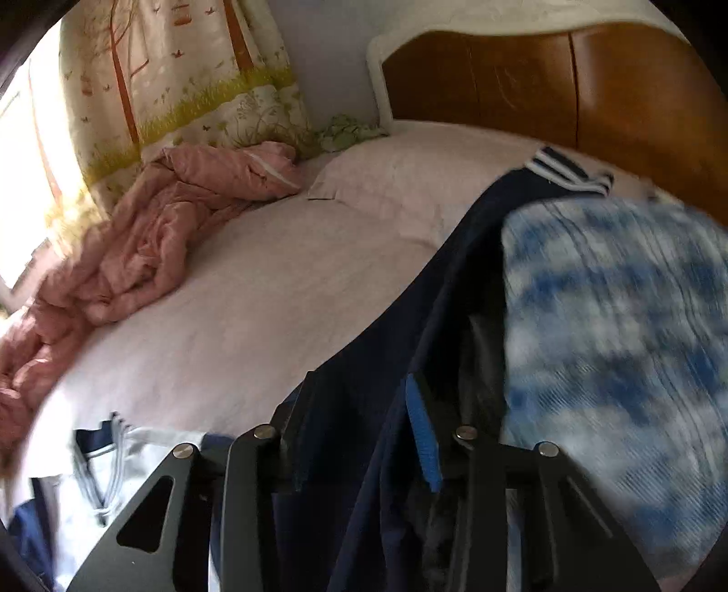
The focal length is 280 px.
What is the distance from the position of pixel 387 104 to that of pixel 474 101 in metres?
0.465

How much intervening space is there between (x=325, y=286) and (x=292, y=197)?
395 millimetres

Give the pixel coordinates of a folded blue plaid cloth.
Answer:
(614,342)

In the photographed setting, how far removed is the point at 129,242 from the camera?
447 mm

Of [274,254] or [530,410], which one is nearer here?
[530,410]

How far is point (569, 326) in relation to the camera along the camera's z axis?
0.082 m

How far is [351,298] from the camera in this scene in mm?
314

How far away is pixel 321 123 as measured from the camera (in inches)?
35.90

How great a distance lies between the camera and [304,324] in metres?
0.302

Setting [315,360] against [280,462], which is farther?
[315,360]

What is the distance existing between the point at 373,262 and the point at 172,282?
391 mm

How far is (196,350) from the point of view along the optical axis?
0.315m

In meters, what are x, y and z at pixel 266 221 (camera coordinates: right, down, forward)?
(-0.207, -0.184, 0.559)

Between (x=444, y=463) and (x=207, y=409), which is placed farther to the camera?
(x=207, y=409)

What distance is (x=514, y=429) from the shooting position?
3.34 inches

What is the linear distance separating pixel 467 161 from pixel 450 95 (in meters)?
0.512

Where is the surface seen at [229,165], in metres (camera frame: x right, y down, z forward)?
(-0.332, -0.351, 0.572)

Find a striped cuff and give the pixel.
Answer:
[564, 173]

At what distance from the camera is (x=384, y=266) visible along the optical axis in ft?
1.113
